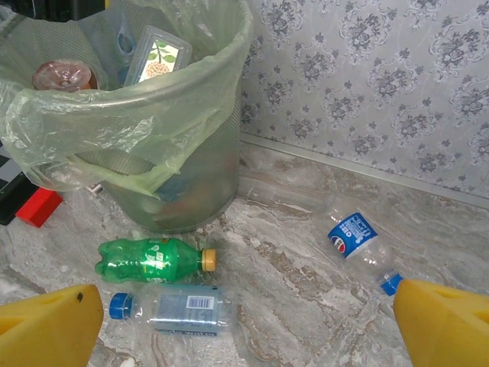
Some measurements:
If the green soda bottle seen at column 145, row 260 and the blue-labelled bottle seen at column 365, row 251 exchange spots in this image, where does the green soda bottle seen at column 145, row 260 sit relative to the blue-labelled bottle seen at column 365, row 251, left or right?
right
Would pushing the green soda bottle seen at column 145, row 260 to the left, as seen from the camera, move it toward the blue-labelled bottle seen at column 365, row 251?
no
